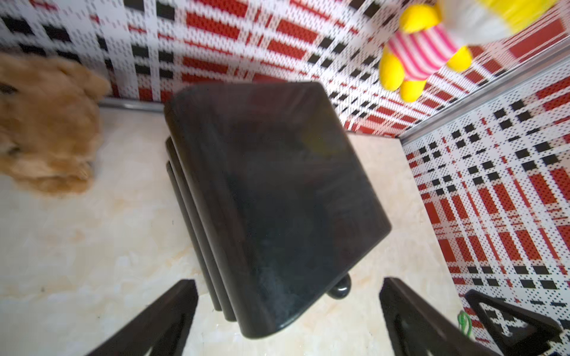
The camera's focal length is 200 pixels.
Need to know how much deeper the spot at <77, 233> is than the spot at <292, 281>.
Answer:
8.4 cm
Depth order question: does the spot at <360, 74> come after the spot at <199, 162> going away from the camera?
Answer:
yes
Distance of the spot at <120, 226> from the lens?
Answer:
25.5 cm
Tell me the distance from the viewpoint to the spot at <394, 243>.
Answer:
49.1 cm
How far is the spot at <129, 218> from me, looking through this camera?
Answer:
26.2 cm
